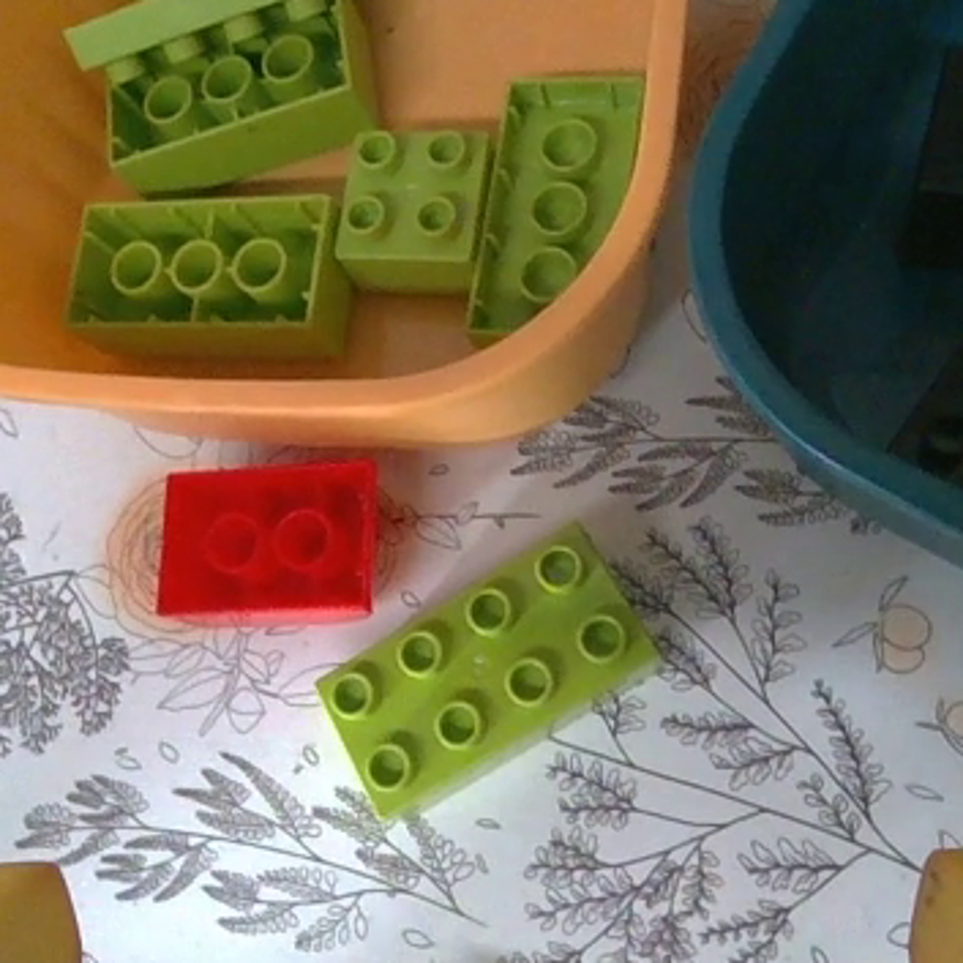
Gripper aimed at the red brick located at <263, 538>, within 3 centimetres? Nope
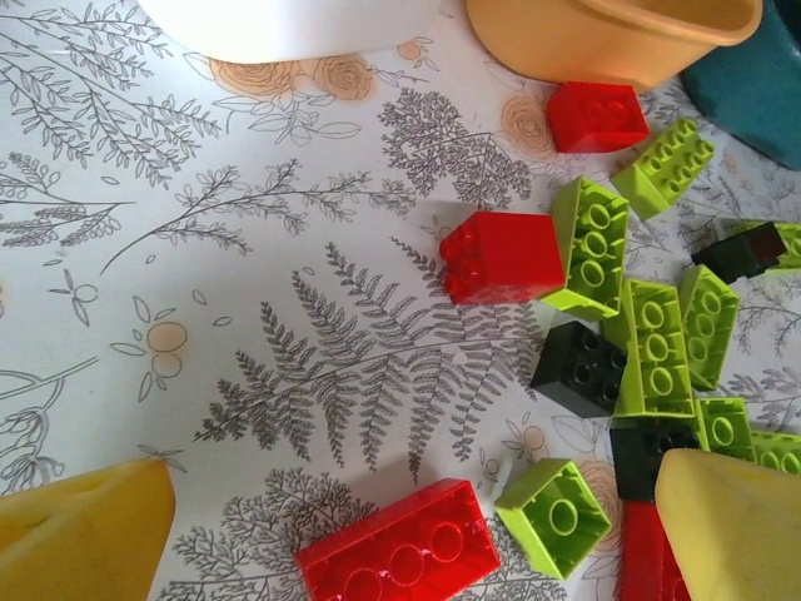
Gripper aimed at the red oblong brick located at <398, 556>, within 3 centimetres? Nope
